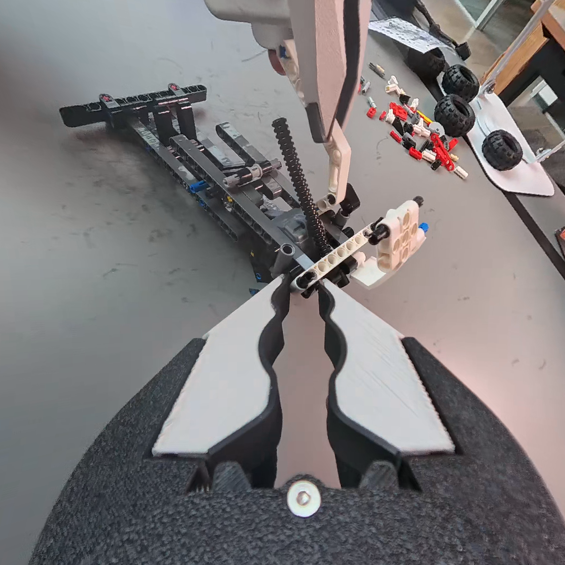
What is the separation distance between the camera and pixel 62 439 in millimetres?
136

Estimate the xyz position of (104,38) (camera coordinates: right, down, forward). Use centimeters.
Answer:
(-13.2, -18.4, 25.8)

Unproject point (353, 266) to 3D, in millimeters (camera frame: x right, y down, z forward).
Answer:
(41, -7, 160)

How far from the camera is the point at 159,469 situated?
5.9 cm

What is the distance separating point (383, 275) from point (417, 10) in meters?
0.651

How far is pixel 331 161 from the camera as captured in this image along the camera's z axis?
0.149 m

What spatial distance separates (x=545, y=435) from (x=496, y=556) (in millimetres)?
285

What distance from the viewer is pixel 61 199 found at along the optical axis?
0.188m

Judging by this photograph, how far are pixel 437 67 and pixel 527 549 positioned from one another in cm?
54.7

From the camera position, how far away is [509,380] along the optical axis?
0.237m

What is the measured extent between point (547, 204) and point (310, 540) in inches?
22.15

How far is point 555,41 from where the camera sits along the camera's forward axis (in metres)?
1.232

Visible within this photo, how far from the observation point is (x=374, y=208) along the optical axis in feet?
0.914

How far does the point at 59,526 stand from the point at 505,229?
445 millimetres

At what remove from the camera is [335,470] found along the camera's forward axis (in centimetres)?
16.2

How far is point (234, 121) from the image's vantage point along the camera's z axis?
0.878 ft

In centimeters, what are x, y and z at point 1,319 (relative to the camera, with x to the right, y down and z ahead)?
(-13.1, 1.9, 15.1)

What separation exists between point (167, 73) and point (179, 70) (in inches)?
0.47
